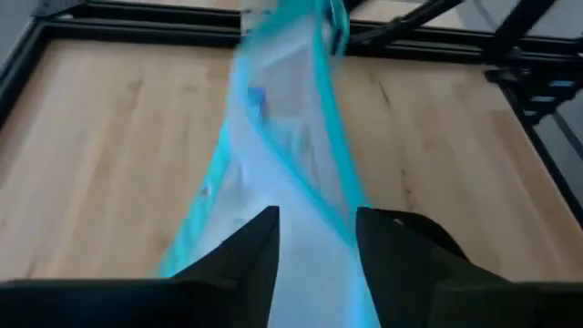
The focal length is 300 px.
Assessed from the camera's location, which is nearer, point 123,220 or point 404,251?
point 404,251

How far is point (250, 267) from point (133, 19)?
53.8cm

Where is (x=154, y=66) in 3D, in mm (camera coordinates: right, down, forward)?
(-207, -148, 435)

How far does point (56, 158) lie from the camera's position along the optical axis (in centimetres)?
34.2

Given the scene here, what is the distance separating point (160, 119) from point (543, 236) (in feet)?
1.677

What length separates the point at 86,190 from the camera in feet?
1.074

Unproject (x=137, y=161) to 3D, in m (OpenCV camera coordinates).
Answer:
(-0.189, -0.006, 0.353)

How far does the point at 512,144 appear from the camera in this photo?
43.8 cm

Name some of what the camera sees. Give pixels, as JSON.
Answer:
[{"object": "pouch", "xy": [283, 164]}]

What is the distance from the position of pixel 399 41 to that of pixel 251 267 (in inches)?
21.23

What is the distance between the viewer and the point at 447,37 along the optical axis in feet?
1.736

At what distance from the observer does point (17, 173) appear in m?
0.328

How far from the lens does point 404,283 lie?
0.230ft

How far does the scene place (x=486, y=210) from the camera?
14.75 inches

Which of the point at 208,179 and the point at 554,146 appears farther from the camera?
the point at 554,146

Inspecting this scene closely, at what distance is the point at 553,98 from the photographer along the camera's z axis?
1.949 feet

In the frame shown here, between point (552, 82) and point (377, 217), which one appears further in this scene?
point (552, 82)

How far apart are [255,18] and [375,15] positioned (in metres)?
0.237
